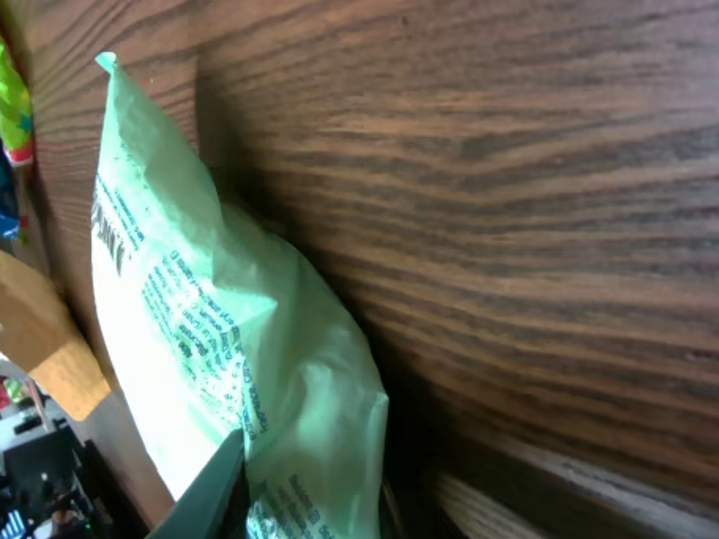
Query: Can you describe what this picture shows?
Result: A pale green packet with printed text lies on a brown wood-grain surface, with a tan object and some colourful items at the left edge.
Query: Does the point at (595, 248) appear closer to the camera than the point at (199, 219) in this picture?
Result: yes
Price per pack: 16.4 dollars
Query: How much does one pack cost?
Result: One pack costs 16.4 dollars.
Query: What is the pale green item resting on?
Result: The pale green packet is resting on a brown surface with a wood grain.
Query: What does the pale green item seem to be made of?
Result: It seems to be made of thin, crinkly plastic film.
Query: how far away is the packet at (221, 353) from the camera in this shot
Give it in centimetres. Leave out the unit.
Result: 8.5
